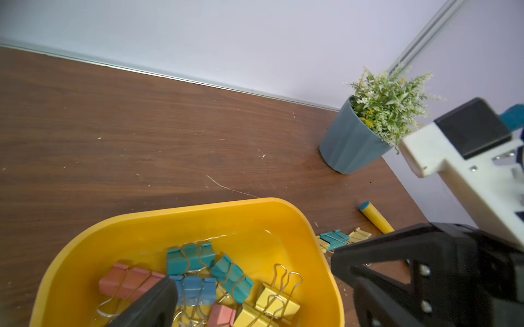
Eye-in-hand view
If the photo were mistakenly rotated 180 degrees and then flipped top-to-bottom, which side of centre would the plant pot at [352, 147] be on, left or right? Left.
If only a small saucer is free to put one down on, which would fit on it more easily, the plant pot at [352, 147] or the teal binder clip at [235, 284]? The teal binder clip.
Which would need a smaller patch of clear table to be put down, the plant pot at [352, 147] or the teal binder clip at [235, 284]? The teal binder clip.
